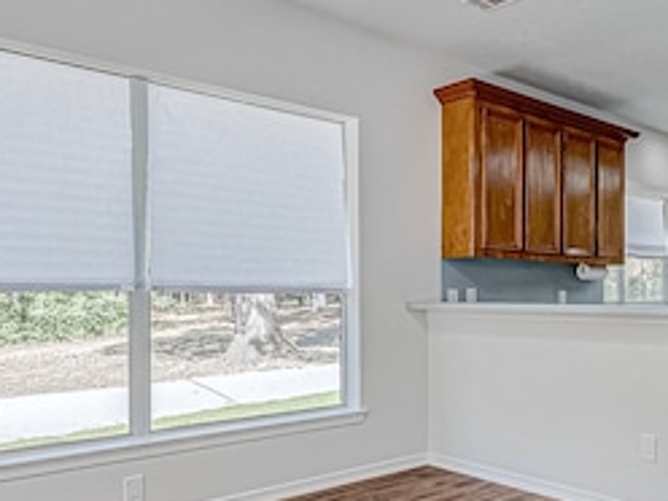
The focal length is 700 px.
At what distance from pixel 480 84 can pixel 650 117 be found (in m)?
2.42

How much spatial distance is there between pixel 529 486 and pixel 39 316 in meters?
2.71

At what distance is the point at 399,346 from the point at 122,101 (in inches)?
83.4

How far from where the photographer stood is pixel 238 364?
4155 millimetres

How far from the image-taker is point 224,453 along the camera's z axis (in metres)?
3.90

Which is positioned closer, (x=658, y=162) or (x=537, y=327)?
(x=537, y=327)

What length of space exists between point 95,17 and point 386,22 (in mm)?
1574

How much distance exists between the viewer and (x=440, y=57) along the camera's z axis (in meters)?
4.87

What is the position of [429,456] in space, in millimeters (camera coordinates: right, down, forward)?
(679, 1410, 4666)

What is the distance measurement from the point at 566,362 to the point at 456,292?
1.21 meters

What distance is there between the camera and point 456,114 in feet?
15.5

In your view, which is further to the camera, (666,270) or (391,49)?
(666,270)

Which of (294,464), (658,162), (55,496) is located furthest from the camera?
(658,162)

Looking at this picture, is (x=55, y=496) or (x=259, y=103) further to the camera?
(x=259, y=103)

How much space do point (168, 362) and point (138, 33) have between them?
1.64 metres

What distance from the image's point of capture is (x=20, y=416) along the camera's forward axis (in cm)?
358

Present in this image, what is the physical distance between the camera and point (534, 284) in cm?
528

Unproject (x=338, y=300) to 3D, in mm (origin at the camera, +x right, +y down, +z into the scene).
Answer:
(74, 322, 4484)

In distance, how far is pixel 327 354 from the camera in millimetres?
4440

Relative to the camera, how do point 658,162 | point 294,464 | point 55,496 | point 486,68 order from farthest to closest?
point 658,162
point 486,68
point 294,464
point 55,496

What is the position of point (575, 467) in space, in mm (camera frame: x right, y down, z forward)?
(1374, 1236, 3702)

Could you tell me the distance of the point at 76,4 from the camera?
369 centimetres

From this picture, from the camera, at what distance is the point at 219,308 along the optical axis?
4.10 metres
